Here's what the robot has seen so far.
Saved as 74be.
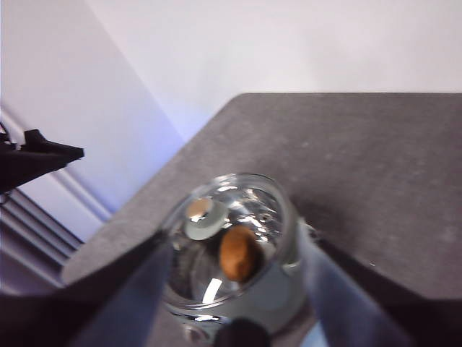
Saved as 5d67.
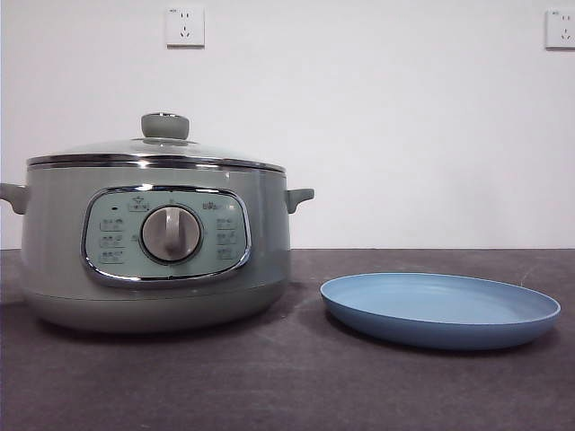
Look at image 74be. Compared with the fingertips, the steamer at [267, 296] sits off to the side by 40mm right.
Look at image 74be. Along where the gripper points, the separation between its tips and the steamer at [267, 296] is 221mm.
